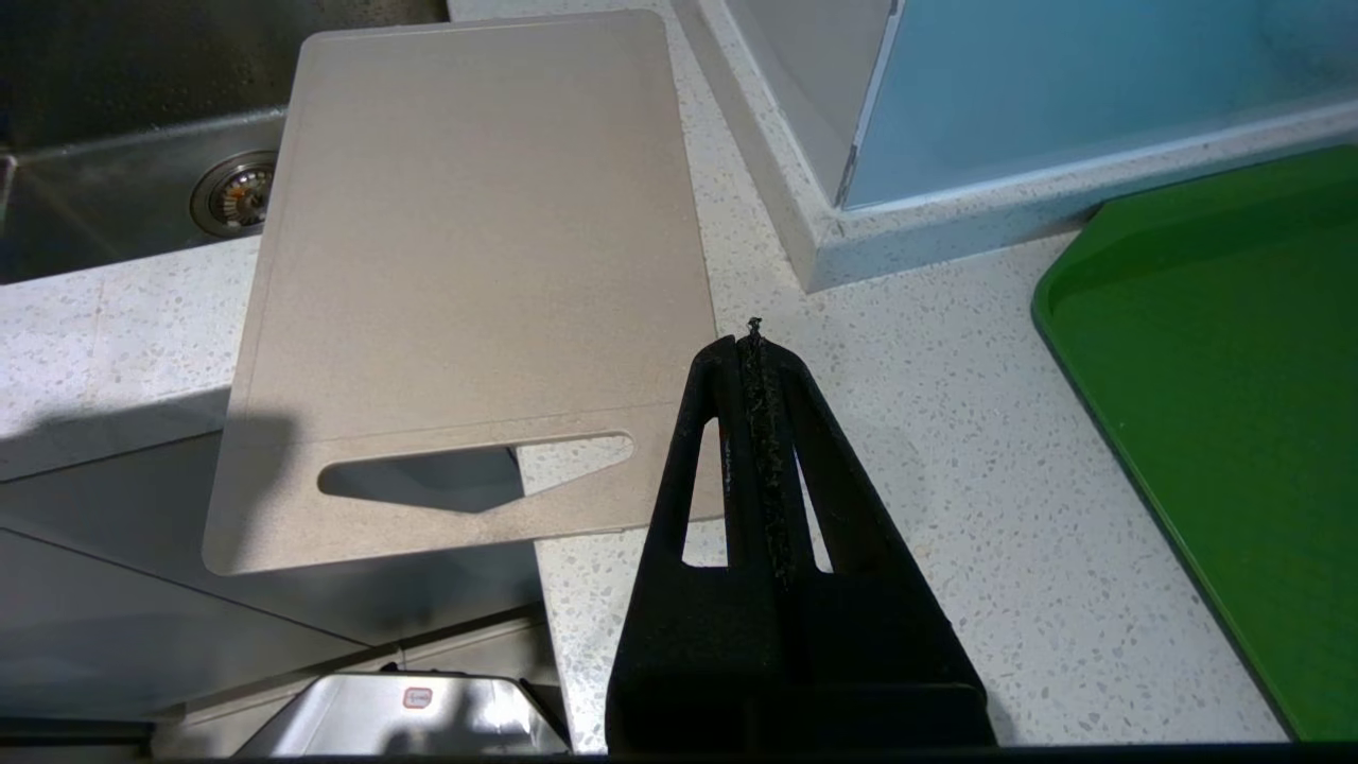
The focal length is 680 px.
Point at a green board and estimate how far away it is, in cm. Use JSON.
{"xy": [1195, 300], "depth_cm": 39.3}
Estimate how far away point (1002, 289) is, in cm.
39.4
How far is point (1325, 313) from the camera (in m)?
0.39
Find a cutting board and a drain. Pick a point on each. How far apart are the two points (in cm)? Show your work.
Cutting board: pixel (479, 316), depth ≈ 37.5 cm
Drain: pixel (228, 203), depth ≈ 71.6 cm
Difference in the image plane ≈ 39.7 cm
Depth difference = 71.6 - 37.5 = 34.1 cm
Straight-line distance = √(difference in the image plane² + depth difference²) = √(39.7² + 34.1²) = 52.3 cm
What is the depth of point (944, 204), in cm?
36.6
